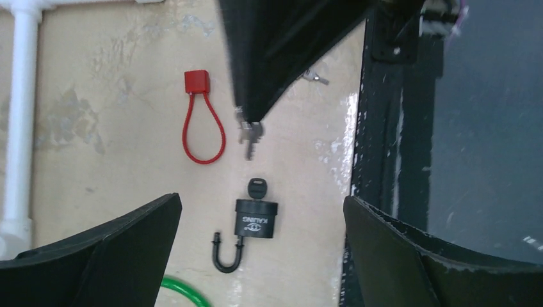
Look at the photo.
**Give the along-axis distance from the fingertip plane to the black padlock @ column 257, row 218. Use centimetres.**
Around 9.9 centimetres forward.

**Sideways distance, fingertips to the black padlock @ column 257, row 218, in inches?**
Looks like 0.6 inches left.

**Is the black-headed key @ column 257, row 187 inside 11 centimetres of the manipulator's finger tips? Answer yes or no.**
No

